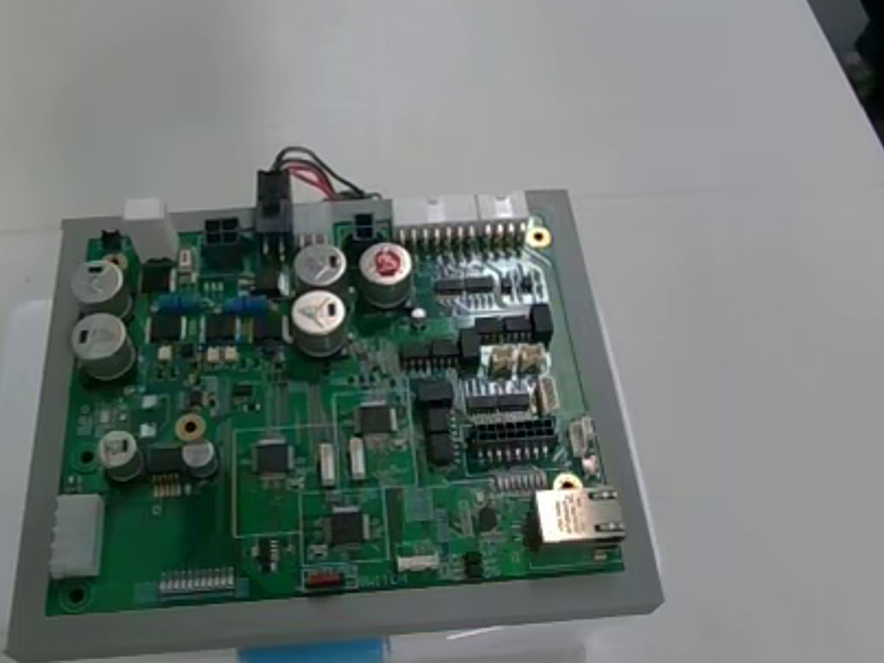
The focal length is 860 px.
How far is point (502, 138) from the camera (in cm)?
54.2
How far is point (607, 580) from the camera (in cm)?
25.4
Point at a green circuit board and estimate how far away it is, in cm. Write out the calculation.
Location: (445, 436)
Edge pixels: (65, 426), (585, 398)
Span in pixels = sqrt((585 - 65)**2 + (426 - 398)**2) = 521 px
Real span ~ 16.9 cm
Depth = focal length * real span / span in pixels = 860 * 16.9 / 521 = 27.9 cm
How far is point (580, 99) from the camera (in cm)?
56.2
